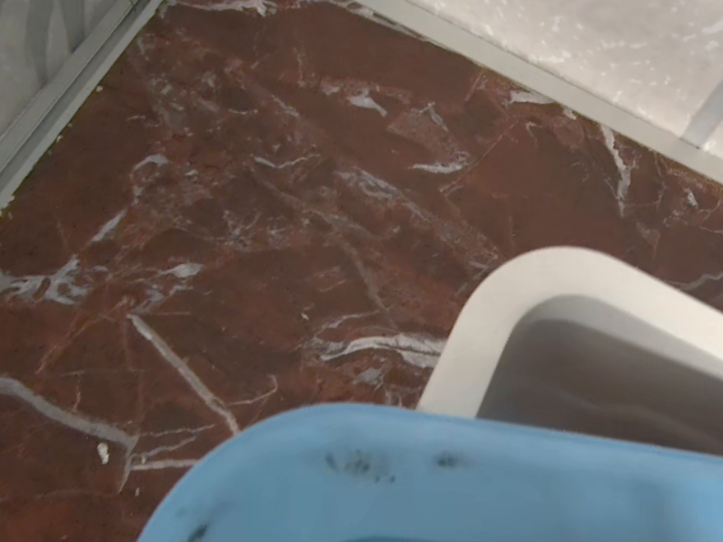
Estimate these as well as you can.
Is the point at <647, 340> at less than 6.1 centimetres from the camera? no
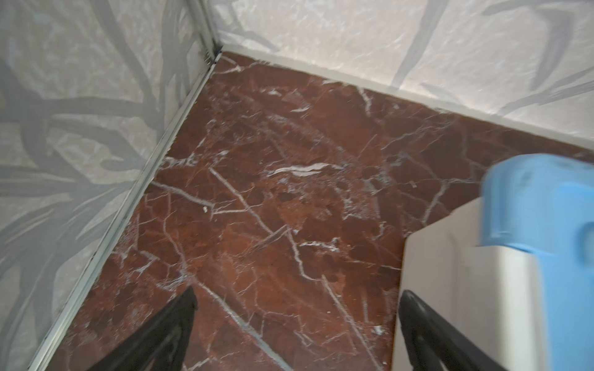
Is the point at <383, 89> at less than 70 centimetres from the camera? yes
